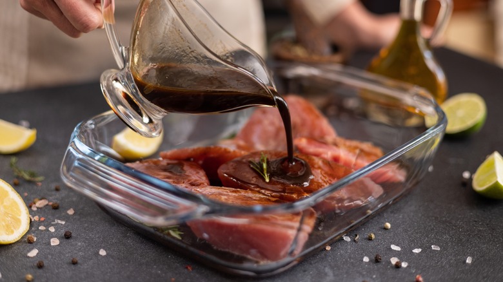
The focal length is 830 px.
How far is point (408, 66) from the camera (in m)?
0.89
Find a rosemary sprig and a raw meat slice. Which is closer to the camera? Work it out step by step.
Rosemary sprig: at (24, 172), depth ≈ 75.5 cm
Raw meat slice: at (297, 192), depth ≈ 65.2 cm
Comparison: 65.2 < 75.5
Closer to the camera: raw meat slice
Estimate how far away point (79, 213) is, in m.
0.70
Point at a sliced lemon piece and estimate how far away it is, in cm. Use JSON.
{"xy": [135, 144], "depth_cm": 76.6}
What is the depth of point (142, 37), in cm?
66.4
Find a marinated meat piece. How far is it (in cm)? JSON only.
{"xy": [241, 226], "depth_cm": 59.2}
